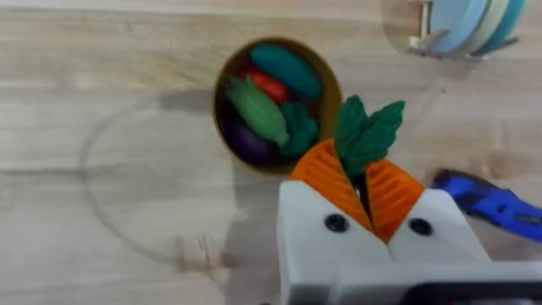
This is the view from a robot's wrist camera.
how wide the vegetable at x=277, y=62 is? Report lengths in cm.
3 cm
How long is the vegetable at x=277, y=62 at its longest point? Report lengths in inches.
4 in
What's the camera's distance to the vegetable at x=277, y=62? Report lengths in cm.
34 cm
